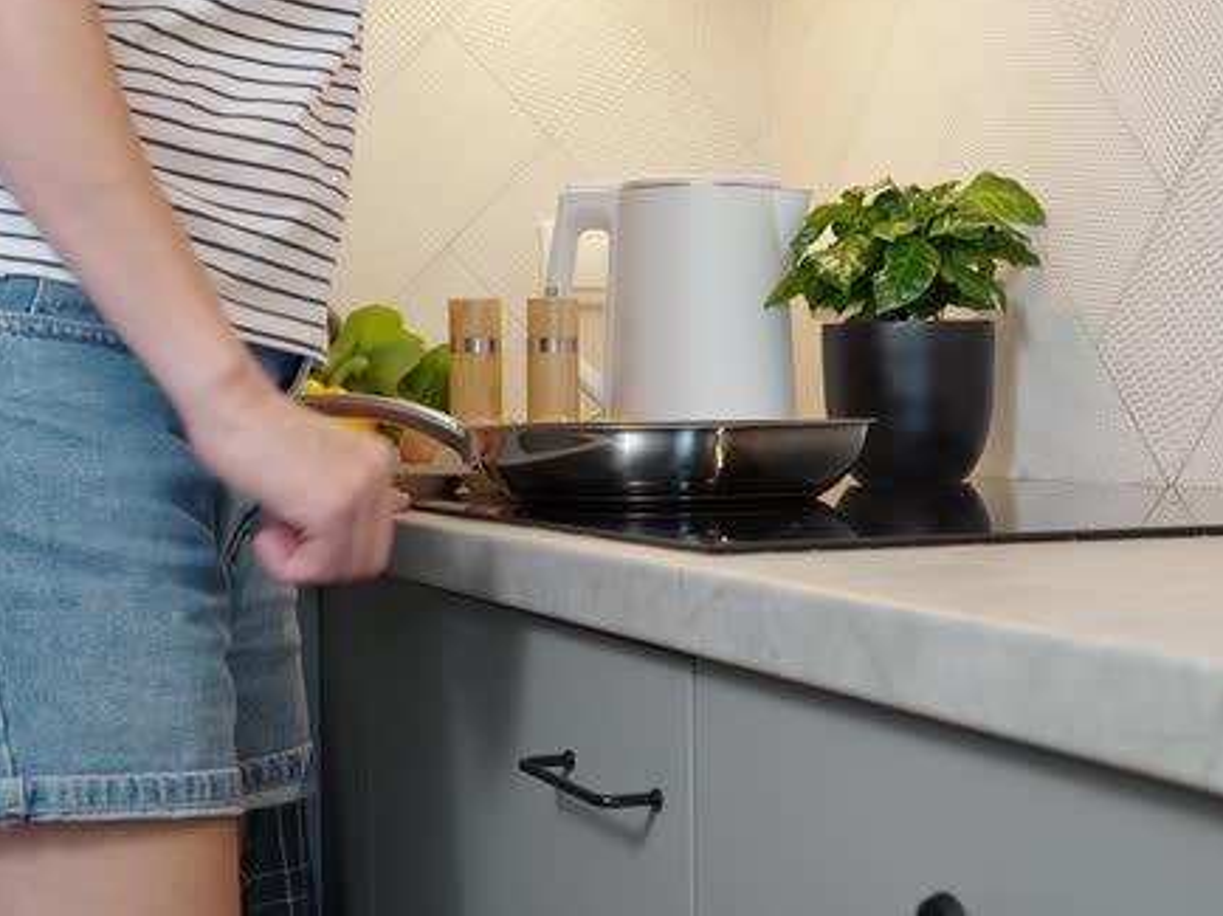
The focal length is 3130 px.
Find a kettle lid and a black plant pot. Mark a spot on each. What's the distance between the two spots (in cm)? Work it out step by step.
Kettle lid: pixel (703, 181), depth ~ 253.1 cm
Black plant pot: pixel (914, 395), depth ~ 238.4 cm
Difference in the image plane ~ 23.9 cm
Depth difference = 253.1 - 238.4 = 14.7 cm
Distance = sqrt(difference in the image plane**2 + depth difference**2) = sqrt(23.9**2 + 14.7**2) = 28.1 cm
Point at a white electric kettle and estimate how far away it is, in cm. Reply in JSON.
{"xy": [688, 294], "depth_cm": 252.9}
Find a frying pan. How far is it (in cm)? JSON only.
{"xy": [635, 458], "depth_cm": 203.7}
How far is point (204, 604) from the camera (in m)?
1.744
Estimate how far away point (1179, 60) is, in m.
2.344
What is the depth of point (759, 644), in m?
1.678
